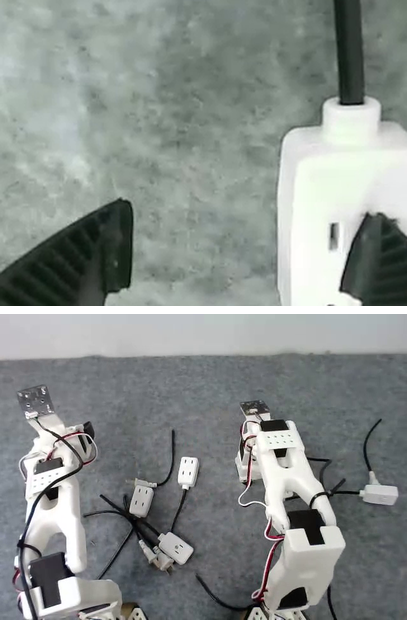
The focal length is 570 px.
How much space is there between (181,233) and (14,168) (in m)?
0.046

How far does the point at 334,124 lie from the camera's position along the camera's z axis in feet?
0.412

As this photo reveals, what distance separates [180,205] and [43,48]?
52 mm

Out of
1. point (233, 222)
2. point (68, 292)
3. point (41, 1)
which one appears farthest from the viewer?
point (233, 222)

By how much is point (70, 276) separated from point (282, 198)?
0.056 m

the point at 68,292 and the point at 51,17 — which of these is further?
the point at 51,17

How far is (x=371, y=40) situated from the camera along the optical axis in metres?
0.132

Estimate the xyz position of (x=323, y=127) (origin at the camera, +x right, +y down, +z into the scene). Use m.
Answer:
(0.027, -0.006, 0.130)

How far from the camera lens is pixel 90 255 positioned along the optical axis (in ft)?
0.371

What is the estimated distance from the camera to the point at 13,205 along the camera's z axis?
14.5 centimetres

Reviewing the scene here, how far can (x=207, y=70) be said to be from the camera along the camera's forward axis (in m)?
0.133

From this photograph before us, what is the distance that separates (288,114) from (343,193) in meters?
0.023

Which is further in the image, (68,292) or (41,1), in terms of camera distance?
(41,1)

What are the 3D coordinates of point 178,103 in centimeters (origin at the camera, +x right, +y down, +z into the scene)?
(-0.6, -1.2, 13.6)

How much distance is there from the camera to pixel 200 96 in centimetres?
13.5

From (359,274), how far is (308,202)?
0.019m

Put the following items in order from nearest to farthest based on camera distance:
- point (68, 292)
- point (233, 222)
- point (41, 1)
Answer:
point (68, 292), point (41, 1), point (233, 222)

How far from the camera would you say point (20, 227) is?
14.8 centimetres

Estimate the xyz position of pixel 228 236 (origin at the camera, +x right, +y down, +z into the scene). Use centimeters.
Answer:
(0.7, 2.2, 15.1)

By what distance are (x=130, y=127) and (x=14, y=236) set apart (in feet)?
0.145

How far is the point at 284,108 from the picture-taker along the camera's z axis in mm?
137

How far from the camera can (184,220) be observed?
5.86 inches

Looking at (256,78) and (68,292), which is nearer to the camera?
(68,292)
